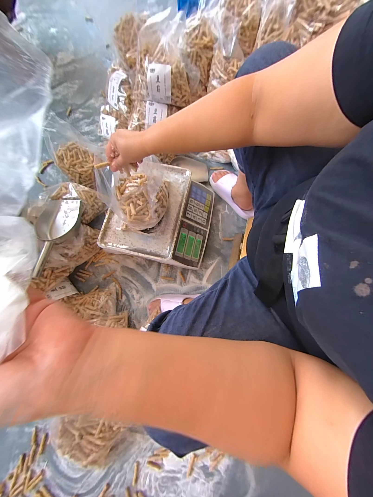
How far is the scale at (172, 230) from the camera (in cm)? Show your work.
Opposite edges: (108, 208), (209, 229)
Actual size ≈ 37.8 cm
Apparent size = sqrt((209 - 108)^2 + (229 - 208)^2) = 103 px
Focal length ≈ 180 px
Distance = focal length * actual size / apparent size = 180 * 37.8 / 103 = 66.1 cm
